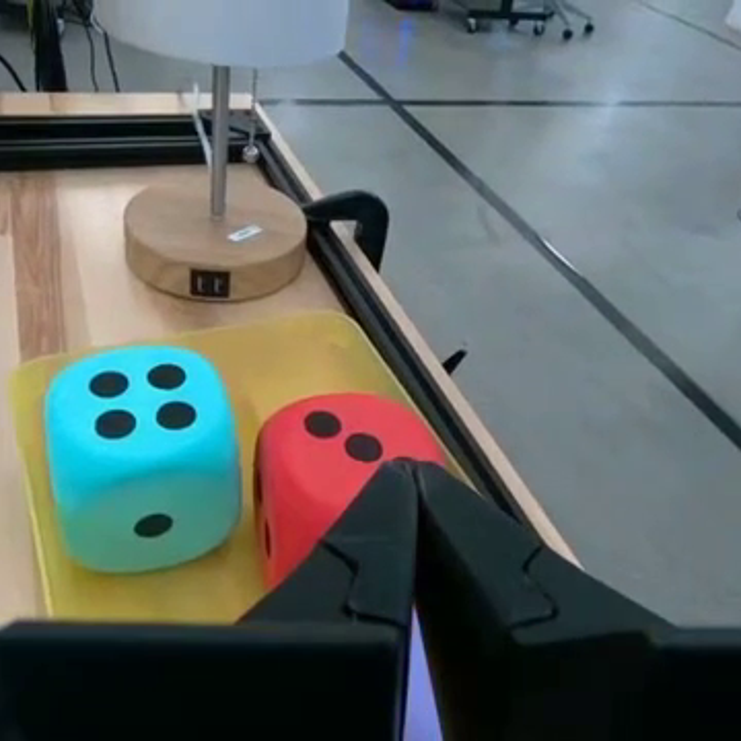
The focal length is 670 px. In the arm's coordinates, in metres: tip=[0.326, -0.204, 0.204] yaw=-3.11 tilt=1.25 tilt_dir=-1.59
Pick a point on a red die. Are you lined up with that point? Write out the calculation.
Red die: at (338, 433)
Going straight down, the gripper lands: below the picture
Error right in the picture: about 0.005 m
Error up in the picture: about 0.143 m
Picture right, in the arm's axes = (cos(yaw), sin(yaw)) = (cos(-3.11), sin(-3.11)) = (-1.000, -0.032)
Picture up, in the arm's axes = (-sin(yaw), cos(yaw)) = (0.032, -1.000)
Move = error right * picture right + error up * picture up = 0.005 * (-1.000, -0.032) + 0.143 * (0.032, -1.000) = (0.000, -0.143) m
Goal = tip + move = (0.326, -0.204) + (0.000, -0.143) = (0.326, -0.347) m
Distance to move = sqrt(0.000^2 + (-0.143)^2) = 0.143 m
Lined up (within 0.02 m)? 0.143 >= 0.02, so no
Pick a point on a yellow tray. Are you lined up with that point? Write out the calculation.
Yellow tray: at (301, 357)
Going straight down, the gripper lands: below the picture
Error right in the picture: about -0.012 m
Error up in the picture: about 0.277 m
Picture right, in the arm's axes = (cos(yaw), sin(yaw)) = (cos(-3.11), sin(-3.11)) = (-1.000, -0.032)
Picture up, in the arm's axes = (-sin(yaw), cos(yaw)) = (0.032, -1.000)
Move = error right * picture right + error up * picture up = -0.012 * (-1.000, -0.032) + 0.277 * (0.032, -1.000) = (0.021, -0.277) m
Goal = tip + move = (0.326, -0.204) + (0.021, -0.277) = (0.347, -0.481) m
Distance to move = sqrt(0.021^2 + (-0.277)^2) = 0.278 m
Lined up (within 0.02 m)? 0.278 >= 0.02, so no
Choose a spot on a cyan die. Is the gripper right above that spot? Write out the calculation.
Cyan die: at (136, 408)
Going straight down, the gripper lands: below the picture
Error right in the picture: about -0.084 m
Error up in the picture: about 0.145 m
Picture right, in the arm's axes = (cos(yaw), sin(yaw)) = (cos(-3.11), sin(-3.11)) = (-1.000, -0.032)
Picture up, in the arm's axes = (-sin(yaw), cos(yaw)) = (0.032, -1.000)
Move = error right * picture right + error up * picture up = -0.084 * (-1.000, -0.032) + 0.145 * (0.032, -1.000) = (0.089, -0.142) m
Goal = tip + move = (0.326, -0.204) + (0.089, -0.142) = (0.415, -0.346) m
Distance to move = sqrt(0.089^2 + (-0.142)^2) = 0.168 m
Lined up (within 0.02 m)? 0.168 >= 0.02, so no
